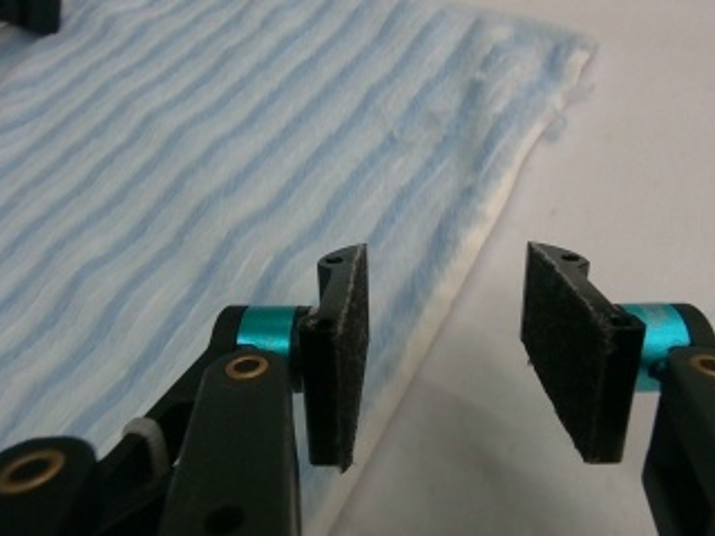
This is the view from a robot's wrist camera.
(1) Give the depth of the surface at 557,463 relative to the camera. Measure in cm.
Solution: 10.8 cm
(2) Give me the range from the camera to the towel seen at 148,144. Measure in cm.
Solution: 19.4 cm
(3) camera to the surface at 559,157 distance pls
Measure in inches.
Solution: 6.2 in
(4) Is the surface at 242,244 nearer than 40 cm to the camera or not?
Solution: Yep
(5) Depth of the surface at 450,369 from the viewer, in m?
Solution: 0.124 m
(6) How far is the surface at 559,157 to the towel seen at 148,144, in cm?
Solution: 15.3 cm
